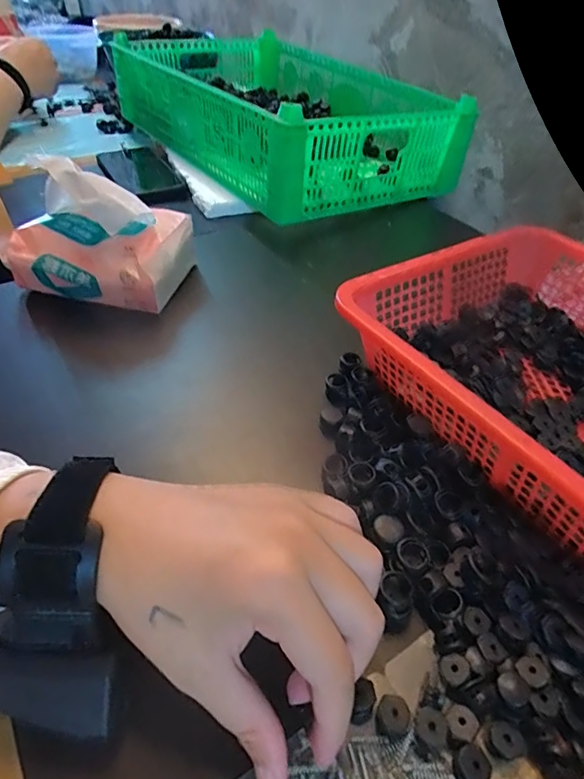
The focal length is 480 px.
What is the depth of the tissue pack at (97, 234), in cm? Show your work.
Endpoints: (0, 237), (166, 306)
True size: about 15.8 cm
Size in the image = sqrt((166 - 0)^2 + (306 - 237)^2) = 180 px
Depth = focal length * true size / size in the image = 480 * 15.8 / 180 = 42.1 cm
